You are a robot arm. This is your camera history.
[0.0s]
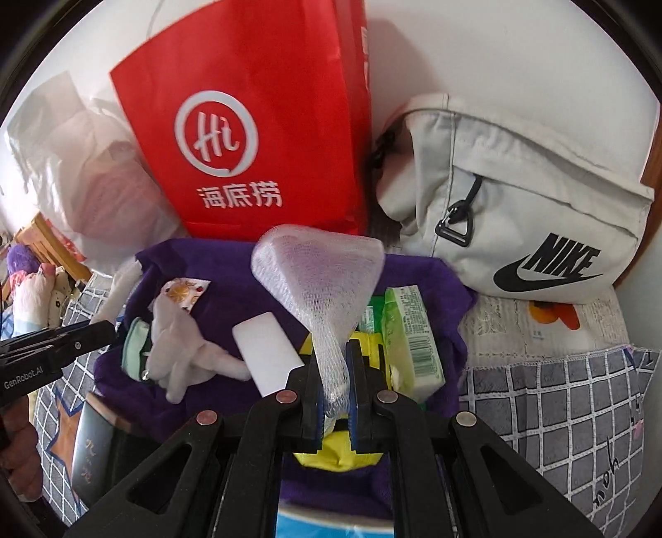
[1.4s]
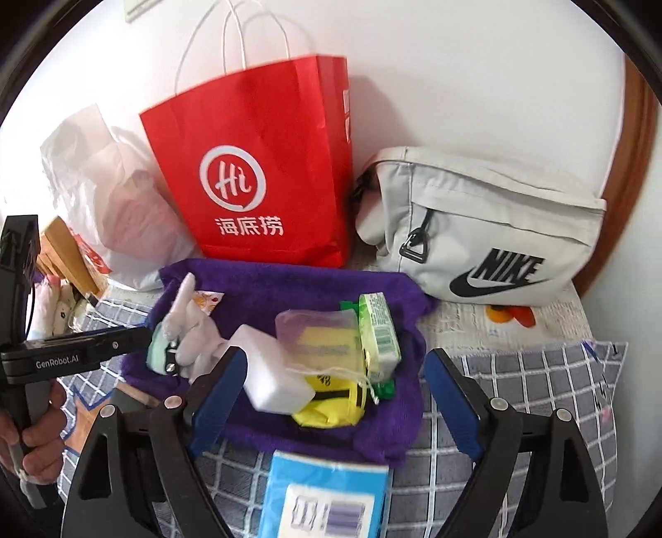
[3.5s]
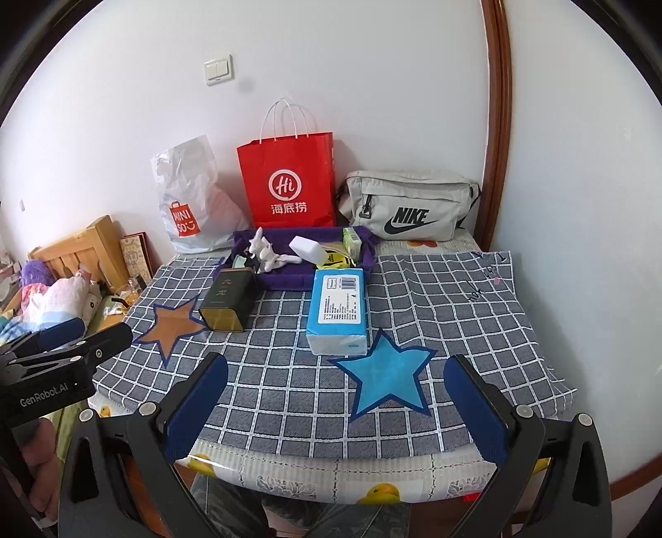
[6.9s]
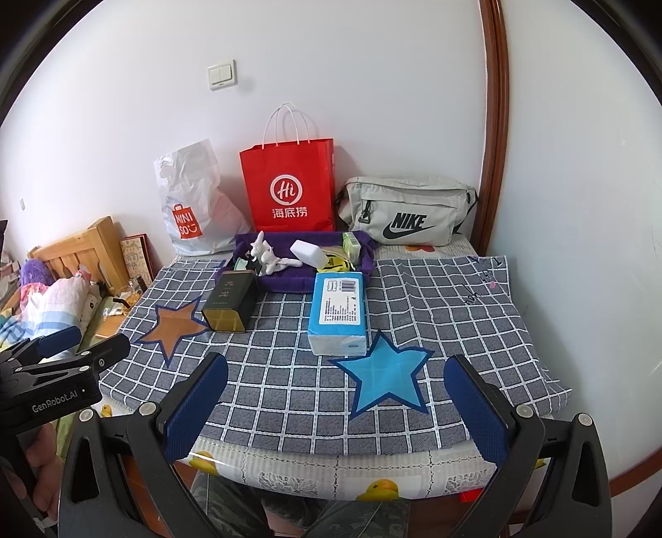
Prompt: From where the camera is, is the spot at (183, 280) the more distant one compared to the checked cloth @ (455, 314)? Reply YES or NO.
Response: YES

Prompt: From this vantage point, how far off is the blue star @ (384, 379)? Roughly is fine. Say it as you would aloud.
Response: Fourteen inches

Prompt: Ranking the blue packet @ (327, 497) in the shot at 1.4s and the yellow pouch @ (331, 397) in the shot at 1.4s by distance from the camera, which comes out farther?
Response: The yellow pouch

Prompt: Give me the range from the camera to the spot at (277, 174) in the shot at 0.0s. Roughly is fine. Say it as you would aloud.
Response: Eight inches

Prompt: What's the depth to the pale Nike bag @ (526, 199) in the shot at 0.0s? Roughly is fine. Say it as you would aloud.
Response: Six inches

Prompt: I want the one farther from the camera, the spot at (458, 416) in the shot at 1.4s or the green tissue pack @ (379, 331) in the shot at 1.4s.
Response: The green tissue pack @ (379, 331) in the shot at 1.4s

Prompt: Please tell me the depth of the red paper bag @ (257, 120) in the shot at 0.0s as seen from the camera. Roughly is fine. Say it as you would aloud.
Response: Six inches

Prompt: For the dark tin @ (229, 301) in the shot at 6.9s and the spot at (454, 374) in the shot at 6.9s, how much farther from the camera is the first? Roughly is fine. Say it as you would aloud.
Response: Thirteen inches

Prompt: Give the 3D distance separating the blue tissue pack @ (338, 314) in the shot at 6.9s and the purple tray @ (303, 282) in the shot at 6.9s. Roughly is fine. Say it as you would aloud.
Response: Six inches

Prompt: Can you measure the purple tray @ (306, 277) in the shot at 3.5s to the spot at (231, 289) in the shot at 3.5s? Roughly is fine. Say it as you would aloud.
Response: Six inches

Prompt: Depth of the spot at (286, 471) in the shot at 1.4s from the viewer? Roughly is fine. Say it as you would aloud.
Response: Six inches

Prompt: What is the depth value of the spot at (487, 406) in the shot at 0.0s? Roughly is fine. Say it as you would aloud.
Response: Seven inches

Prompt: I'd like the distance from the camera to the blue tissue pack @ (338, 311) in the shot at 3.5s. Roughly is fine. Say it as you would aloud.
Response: Sixteen inches

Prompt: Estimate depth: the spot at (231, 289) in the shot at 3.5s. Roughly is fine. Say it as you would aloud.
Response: Seventeen inches

